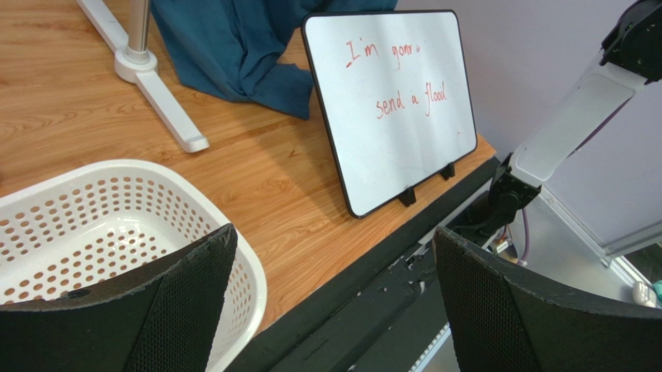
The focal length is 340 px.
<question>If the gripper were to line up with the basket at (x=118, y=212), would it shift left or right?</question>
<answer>Left!</answer>
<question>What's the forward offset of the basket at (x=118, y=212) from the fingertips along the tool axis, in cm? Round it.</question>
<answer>Looks like 15cm.</answer>
